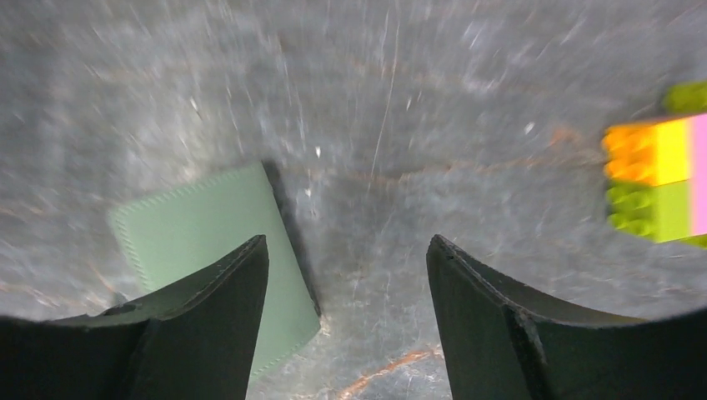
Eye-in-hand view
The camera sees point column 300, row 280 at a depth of 8.4 inches.
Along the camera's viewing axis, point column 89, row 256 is 8.1 inches out.
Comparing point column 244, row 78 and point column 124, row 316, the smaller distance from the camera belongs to point column 124, row 316.
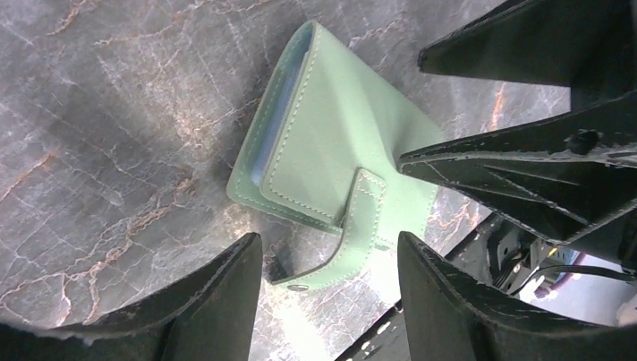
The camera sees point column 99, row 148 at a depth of 5.3 inches.
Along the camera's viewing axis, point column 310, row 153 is 5.9 inches out.
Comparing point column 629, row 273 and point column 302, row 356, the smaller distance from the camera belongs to point column 302, row 356.
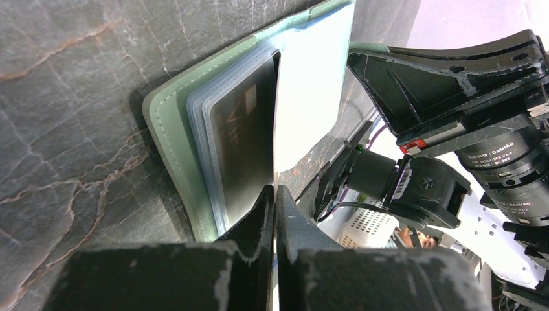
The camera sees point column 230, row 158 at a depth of 4.7 inches.
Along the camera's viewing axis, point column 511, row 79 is 6.9 inches out.
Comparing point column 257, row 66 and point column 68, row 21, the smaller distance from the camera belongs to point column 68, row 21.
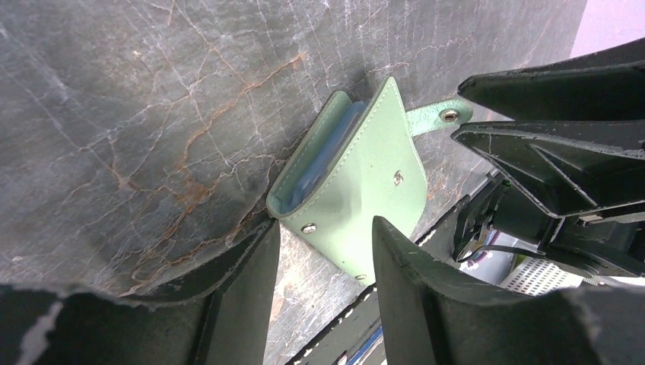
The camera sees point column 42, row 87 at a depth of 3.1 inches.
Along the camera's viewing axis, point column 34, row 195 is 3.3 inches out.
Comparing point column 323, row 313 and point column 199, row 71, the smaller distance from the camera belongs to point column 199, row 71.
